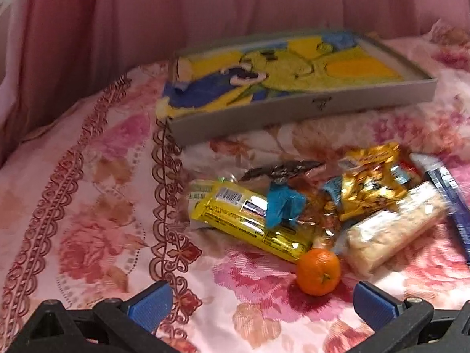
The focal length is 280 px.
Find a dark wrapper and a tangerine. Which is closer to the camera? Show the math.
Dark wrapper: at (284, 171), depth ≈ 28.4 cm
Tangerine: at (317, 271), depth ≈ 21.4 cm
Depths: 21.4 < 28.4
Closer to the camera: tangerine
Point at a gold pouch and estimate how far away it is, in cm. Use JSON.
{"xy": [376, 183], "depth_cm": 25.1}
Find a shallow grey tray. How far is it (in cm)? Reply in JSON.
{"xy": [299, 110], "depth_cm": 30.2}
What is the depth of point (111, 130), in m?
0.356
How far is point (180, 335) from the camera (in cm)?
19.8
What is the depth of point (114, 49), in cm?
47.5
